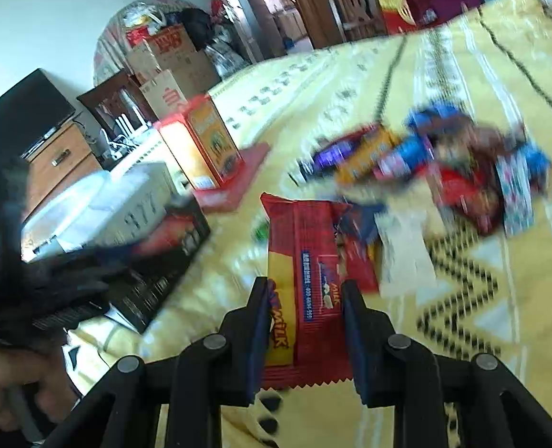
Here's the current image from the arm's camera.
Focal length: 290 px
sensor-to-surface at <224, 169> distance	0.48 m
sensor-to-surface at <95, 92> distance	1.54 m
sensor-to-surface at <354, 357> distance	0.08 m
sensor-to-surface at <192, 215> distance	0.40 m
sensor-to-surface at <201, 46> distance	1.88 m
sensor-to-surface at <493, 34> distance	0.61 m
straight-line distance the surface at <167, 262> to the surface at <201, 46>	2.11 m
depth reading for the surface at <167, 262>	0.36 m
